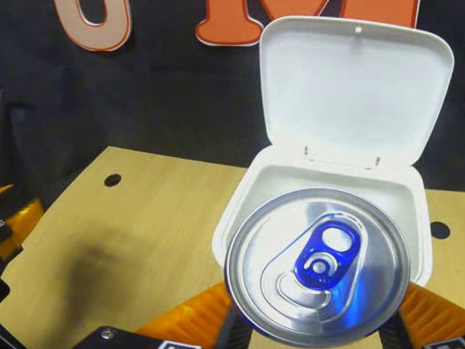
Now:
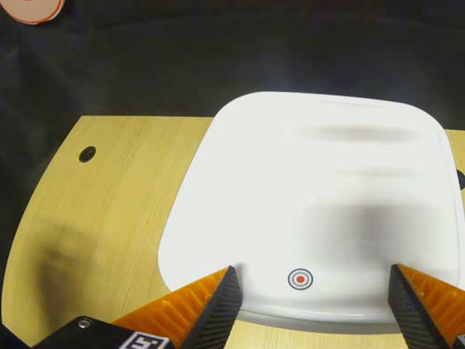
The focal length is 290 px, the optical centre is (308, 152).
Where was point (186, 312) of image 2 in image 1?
on the gripper
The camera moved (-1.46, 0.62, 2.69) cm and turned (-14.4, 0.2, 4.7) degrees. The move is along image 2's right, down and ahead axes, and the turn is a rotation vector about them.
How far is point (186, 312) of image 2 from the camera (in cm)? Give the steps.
In image 1: it moves with the camera, so can't triangulate
Estimated depth ≈ 9.3 cm
